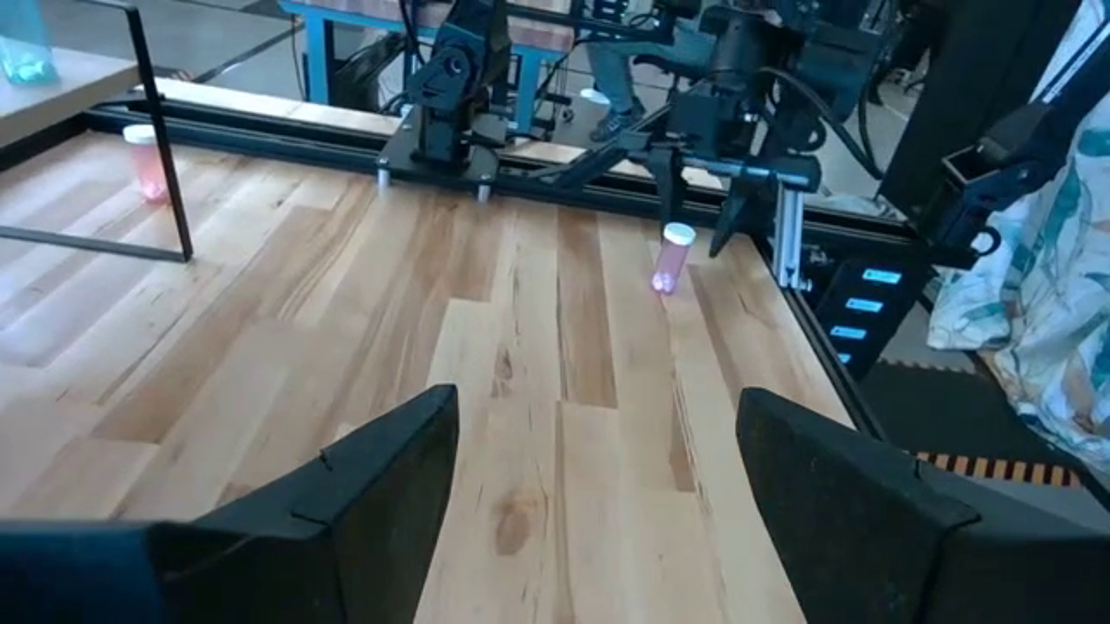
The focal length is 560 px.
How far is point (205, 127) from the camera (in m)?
0.599
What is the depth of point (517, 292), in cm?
48.1
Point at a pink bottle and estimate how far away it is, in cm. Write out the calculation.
Position in the image: (680, 234)
Endpoints: (660, 292), (683, 223)
Span in pixels = √((683 - 660)² + (292 - 223)²) = 73 px
Actual span ≈ 6.6 cm
Depth = focal length · actual span / span in pixels = 560 · 6.6 / 73 = 50.6 cm
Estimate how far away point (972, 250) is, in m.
0.669
